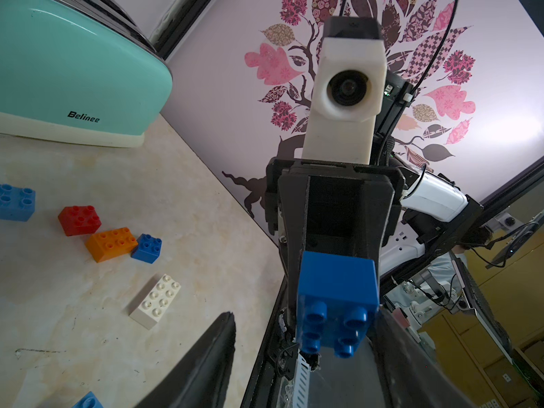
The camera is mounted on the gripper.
### teleop check: sideways distance from claw to the orange brick seen at (110, 244)? Tell me briefly.
Roughly 257 mm to the left.

### In which lateral direction, left or right, does the dark blue brick seen at (147, 251) sit relative to the gripper? Tell me briefly.
Left, as far as I can tell.

### How far to go forward till I'm level with the dark blue brick seen at (147, 251)? Tell me briefly.
Roughly 210 mm ahead of the tips.

